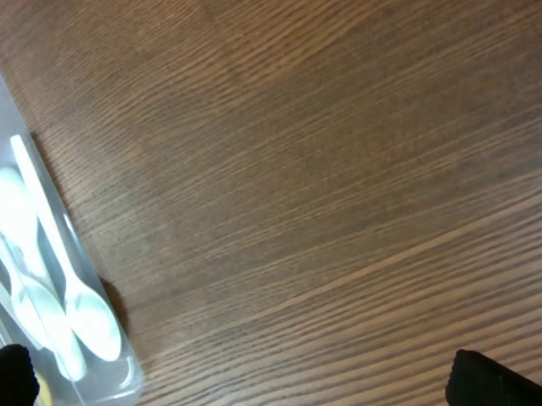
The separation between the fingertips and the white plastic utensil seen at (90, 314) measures twenty-three centimetres.
